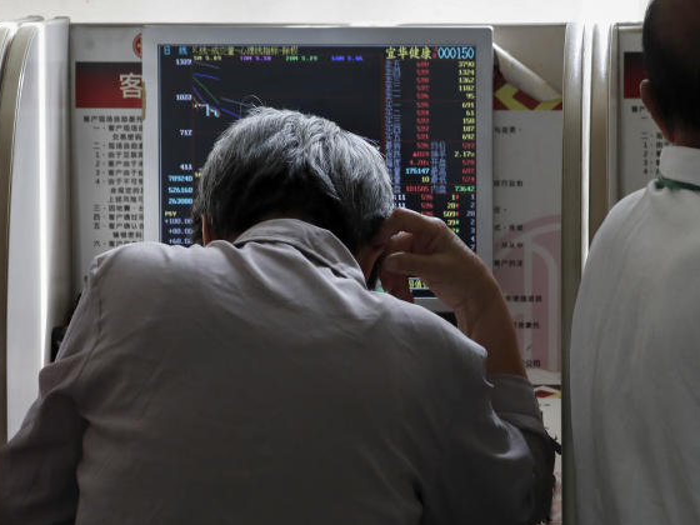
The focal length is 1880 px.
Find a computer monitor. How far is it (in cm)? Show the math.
Position in the image: (338, 88)
Opposite edges: (145, 98), (490, 123)
Apparent size = sqrt((490 - 145)^2 + (123 - 98)^2) = 346 px
Actual size ≈ 43.7 cm
Depth = focal length * actual size / apparent size = 1880 * 43.7 / 346 = 237.4 cm
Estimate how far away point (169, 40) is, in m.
2.38
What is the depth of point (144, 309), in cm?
174.1
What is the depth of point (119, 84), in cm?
242.5
